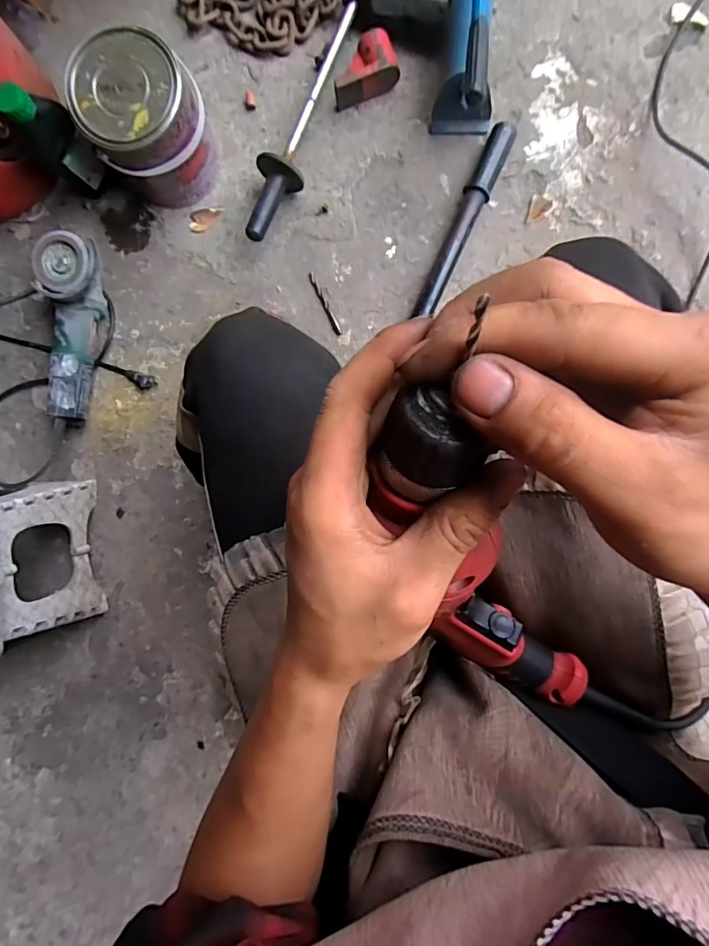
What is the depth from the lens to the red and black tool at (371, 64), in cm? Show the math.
Opposite edges: (383, 29), (337, 110)
Actual span across the view: about 14.3 cm
Span in pixels = sqrt((383 - 337)^2 + (110 - 29)^2) = 93 px
Focal length: about 480 px
Distance from the camera = focal length * actual span / span in pixels = 480 * 14.3 / 93 = 73.8 cm
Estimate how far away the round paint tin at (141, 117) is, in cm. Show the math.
Opposite edges: (89, 37), (208, 194)
Actual span across the view: about 28.8 cm
Span in pixels = sqrt((208 - 89)^2 + (194 - 37)^2) = 197 px
Distance from the camera = focal length * actual span / span in pixels = 480 * 28.8 / 197 = 70.2 cm
